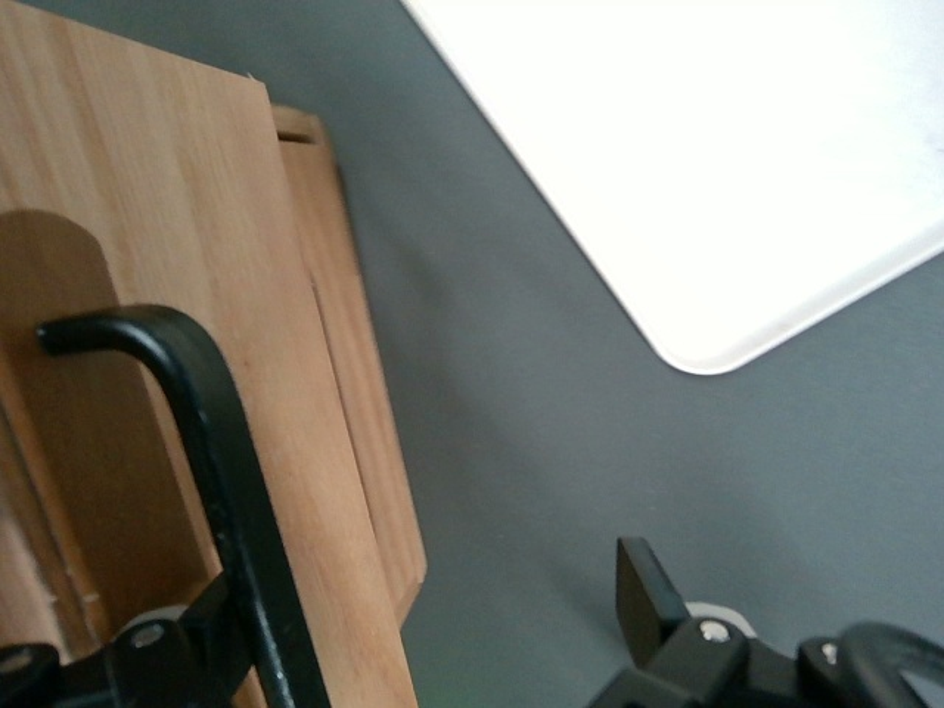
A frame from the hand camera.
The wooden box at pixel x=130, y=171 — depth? approximately 15.3 cm
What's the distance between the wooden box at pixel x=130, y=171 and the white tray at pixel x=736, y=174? approximately 29.9 cm
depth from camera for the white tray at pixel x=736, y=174 approximately 32.1 cm
